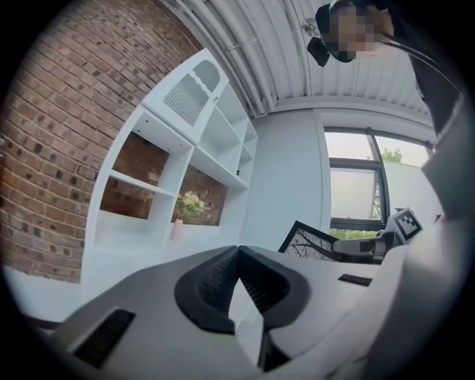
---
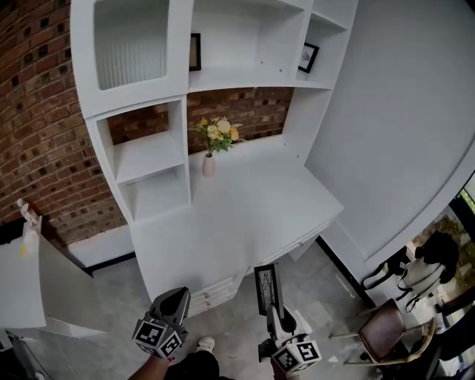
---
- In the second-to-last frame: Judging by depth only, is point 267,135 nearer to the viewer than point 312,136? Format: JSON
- {"estimate": false}
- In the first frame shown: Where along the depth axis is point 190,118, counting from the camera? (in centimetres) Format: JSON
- {"estimate_cm": 44.8}
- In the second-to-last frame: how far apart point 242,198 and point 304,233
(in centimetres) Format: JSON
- {"estimate_cm": 83.7}
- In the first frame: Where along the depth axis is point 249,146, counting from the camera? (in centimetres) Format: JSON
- {"estimate_cm": 120.1}
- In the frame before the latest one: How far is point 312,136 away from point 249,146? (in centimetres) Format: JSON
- {"estimate_cm": 88.5}
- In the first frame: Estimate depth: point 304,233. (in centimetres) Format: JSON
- {"estimate_cm": 23.8}
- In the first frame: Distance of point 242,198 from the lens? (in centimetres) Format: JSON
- {"estimate_cm": 106.7}
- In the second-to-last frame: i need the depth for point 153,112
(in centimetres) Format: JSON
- {"estimate_cm": 29.9}
